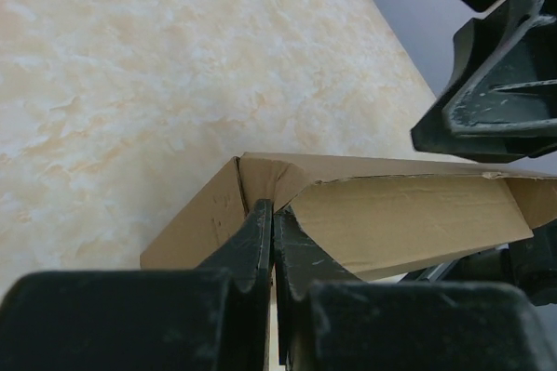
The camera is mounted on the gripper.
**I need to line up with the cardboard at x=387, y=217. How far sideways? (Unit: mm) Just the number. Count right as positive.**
69

